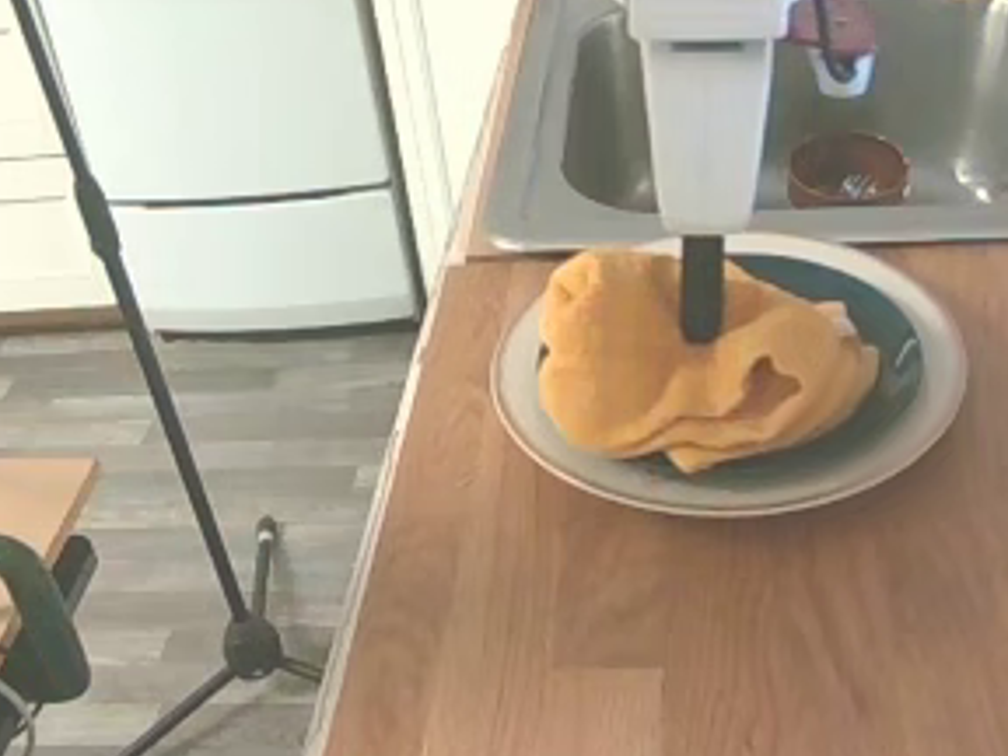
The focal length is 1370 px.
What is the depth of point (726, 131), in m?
0.546
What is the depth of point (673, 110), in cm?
54.7
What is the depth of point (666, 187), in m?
0.556
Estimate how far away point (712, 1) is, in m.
0.539
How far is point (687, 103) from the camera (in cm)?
54.5
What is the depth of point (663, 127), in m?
0.549
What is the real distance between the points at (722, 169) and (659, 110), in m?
0.035
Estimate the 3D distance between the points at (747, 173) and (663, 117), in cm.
4.1
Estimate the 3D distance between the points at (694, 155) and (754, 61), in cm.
4.4
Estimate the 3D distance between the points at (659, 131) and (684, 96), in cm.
1.7
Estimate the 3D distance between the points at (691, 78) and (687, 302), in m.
0.161
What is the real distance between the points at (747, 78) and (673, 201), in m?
0.057
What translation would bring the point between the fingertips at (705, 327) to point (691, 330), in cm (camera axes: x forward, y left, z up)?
-0.7, 0.8, -0.1
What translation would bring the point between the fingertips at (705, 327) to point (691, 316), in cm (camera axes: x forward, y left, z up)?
-1.2, 0.8, 0.6
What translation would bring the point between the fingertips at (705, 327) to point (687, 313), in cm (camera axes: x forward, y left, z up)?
-1.3, 1.0, 0.8
